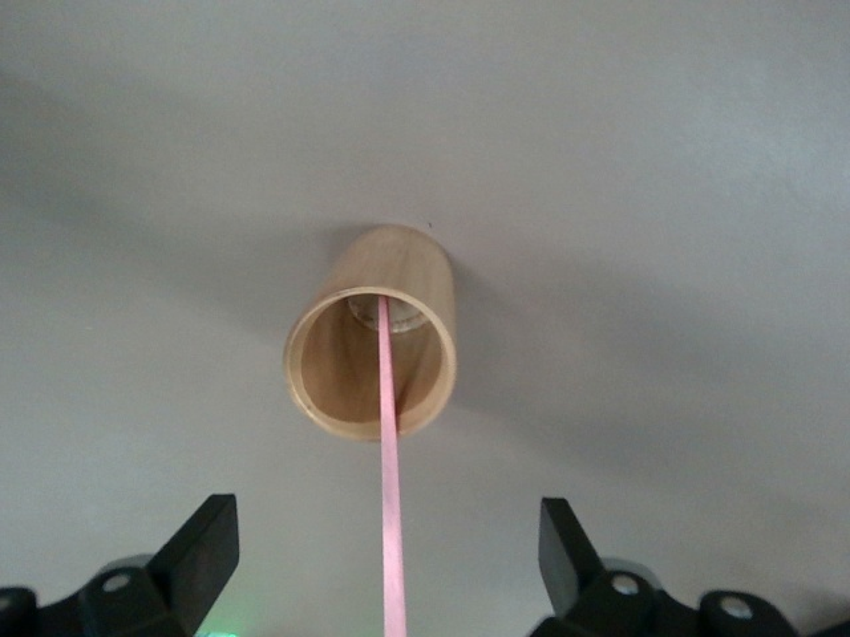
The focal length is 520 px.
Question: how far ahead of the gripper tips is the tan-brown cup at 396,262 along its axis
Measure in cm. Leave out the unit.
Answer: 10.4

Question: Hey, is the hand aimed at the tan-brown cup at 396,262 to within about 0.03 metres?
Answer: Nope

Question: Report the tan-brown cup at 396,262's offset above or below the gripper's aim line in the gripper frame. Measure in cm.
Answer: 7.8 up

